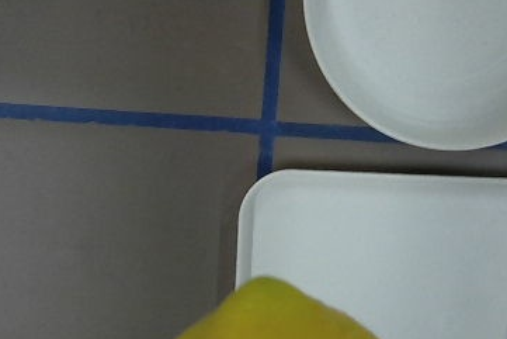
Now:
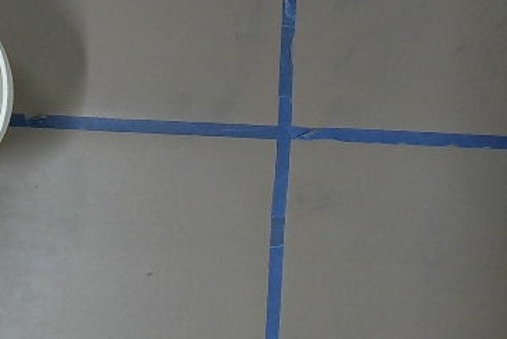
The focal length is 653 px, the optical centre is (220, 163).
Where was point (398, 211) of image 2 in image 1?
[38, 193]
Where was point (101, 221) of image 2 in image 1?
out of view
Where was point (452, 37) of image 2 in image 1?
[89, 0]
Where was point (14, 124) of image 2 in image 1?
out of view
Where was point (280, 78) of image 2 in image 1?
out of view
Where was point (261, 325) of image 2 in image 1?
out of view
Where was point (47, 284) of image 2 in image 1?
out of view
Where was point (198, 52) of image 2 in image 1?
out of view
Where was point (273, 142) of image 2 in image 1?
out of view
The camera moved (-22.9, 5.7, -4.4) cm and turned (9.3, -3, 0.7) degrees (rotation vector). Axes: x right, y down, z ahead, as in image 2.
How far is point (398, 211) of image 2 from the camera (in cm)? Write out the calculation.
In image 1: (38, 193)
Lens distortion: small
With the camera's turn undone = (38, 193) rotated by (-9.3, 3, -0.7) degrees = (72, 302)
Disparity in x = 72 - 398 = -326 px
Pixels from centre = 72 - 220 = -148 px
Depth = (focal length * move right - pixels from centre * move ahead) / disparity = (653 * (-22.9) - (-148) * (-4.4)) / (-326) = (-14953.7 - 651.2) / (-326) = -15604.9 / (-326) = 47.9 cm
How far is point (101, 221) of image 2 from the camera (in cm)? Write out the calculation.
In image 1: out of view, so can't triangulate
Depth by eye: about 48.4 cm
